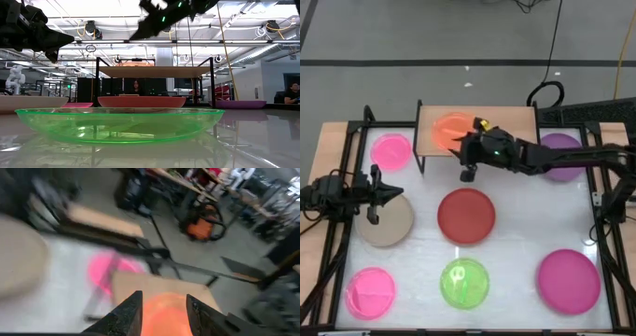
Projected onto the approach axis, the distance from the fingertips to the orange plate at (164, 326) comes to 8.5cm.
The side of the gripper that the orange plate at (164, 326) is on is the right.
